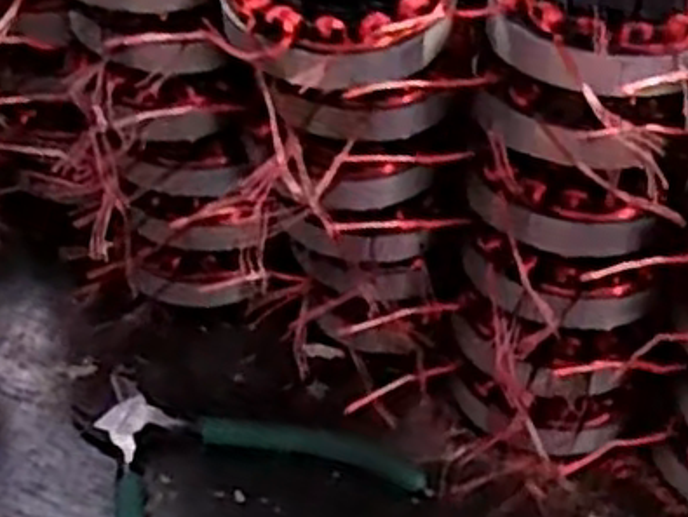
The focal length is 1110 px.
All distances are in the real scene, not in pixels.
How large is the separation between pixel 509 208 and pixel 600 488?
0.134m

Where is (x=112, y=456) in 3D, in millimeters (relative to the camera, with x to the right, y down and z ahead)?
(-97, 84, 470)

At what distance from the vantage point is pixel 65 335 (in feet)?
1.733

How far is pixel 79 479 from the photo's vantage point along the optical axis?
0.466 metres

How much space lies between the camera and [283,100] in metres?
0.409

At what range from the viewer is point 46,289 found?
1.791 feet

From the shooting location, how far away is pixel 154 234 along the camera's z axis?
0.503m

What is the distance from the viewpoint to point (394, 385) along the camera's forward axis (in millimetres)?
474

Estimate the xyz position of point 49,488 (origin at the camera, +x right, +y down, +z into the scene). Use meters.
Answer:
(-0.122, 0.095, 0.464)

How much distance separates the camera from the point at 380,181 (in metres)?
0.446

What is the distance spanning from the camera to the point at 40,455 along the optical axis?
1.563 feet

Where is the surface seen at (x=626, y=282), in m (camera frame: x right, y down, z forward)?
(0.110, 0.010, 0.429)

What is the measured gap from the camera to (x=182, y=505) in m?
0.452
